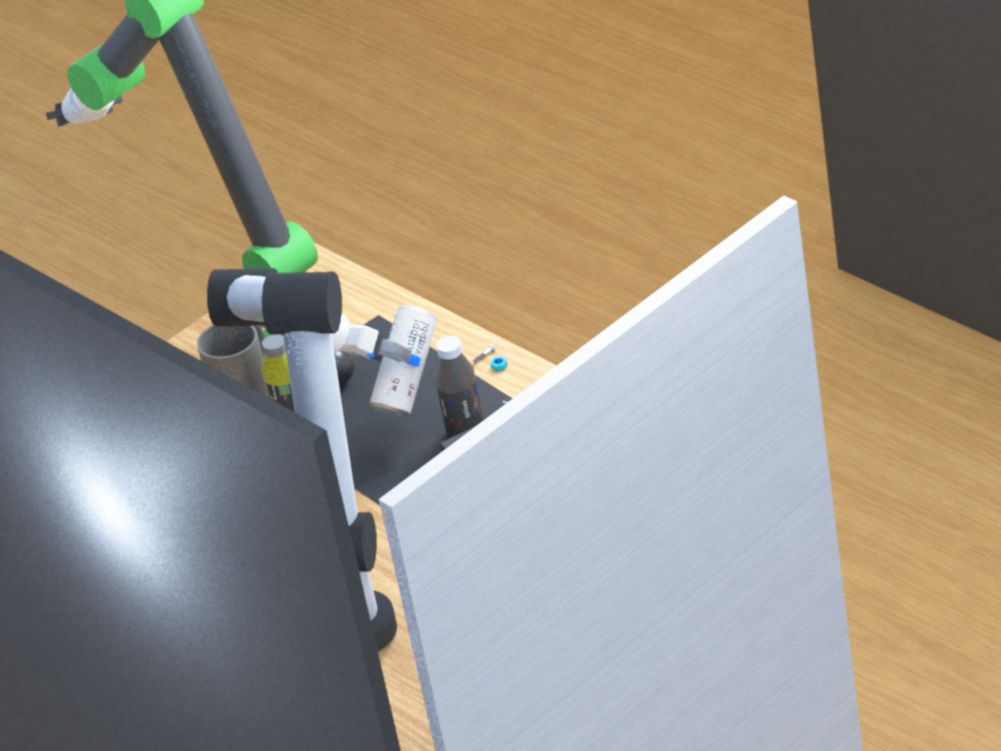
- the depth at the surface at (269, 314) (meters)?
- 4.05 metres
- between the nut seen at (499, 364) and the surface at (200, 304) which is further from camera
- the surface at (200, 304)
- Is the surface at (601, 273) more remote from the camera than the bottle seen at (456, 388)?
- yes
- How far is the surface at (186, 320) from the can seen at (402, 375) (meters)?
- 1.84 metres
